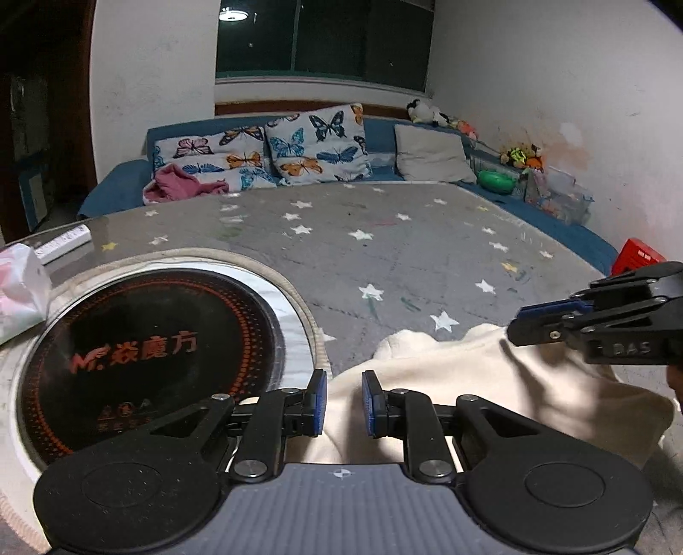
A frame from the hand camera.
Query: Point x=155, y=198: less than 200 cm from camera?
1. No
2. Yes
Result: 2
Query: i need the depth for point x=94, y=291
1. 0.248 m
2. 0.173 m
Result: 1
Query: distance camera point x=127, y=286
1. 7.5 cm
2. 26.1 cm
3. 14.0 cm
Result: 2
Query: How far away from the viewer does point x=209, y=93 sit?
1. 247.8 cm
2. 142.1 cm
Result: 2
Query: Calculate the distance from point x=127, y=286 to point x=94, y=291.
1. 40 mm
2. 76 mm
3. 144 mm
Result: 1
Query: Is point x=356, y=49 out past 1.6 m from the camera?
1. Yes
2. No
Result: 1
